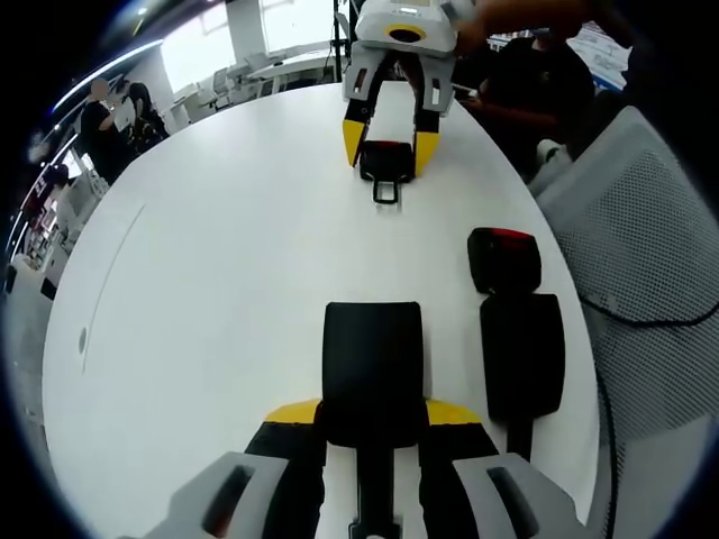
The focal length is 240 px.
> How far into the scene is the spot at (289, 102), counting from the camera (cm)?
37.7 cm
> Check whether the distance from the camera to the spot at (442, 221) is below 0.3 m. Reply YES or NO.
YES
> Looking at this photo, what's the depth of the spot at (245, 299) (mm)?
157 mm
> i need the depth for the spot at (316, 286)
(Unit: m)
0.160 m
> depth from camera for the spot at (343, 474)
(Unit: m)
0.103 m
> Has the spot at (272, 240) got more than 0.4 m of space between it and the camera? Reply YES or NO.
NO
